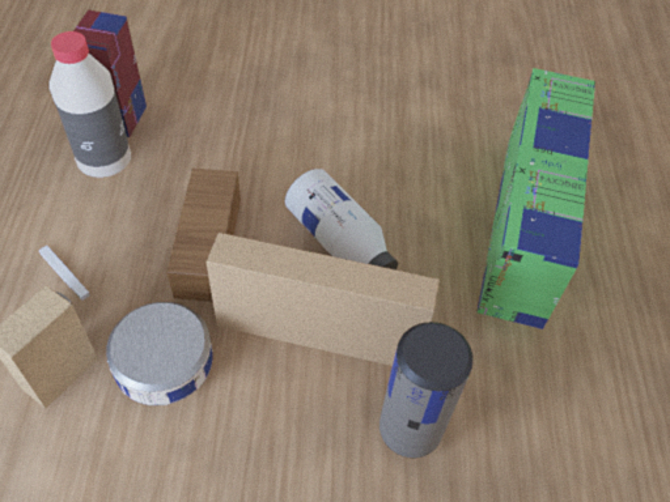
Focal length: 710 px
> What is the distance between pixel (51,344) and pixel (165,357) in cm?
About 9 centimeters.
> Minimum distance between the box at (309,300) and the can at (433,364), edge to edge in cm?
About 3 centimeters.
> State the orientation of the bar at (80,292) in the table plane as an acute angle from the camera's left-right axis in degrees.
About 46°.
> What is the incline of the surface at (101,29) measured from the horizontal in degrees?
About 0°.
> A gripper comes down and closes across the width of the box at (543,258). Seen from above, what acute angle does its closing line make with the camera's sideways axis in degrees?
About 12°.
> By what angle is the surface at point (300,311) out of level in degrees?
About 90°.
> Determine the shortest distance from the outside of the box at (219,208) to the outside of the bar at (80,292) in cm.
About 8 centimeters.
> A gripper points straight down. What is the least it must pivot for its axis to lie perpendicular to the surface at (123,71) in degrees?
About 90°.
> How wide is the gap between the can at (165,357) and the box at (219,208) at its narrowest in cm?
About 2 centimeters.
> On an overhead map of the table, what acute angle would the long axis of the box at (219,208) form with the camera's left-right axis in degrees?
About 87°.
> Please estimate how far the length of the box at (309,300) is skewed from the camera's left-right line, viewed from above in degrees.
About 13°.
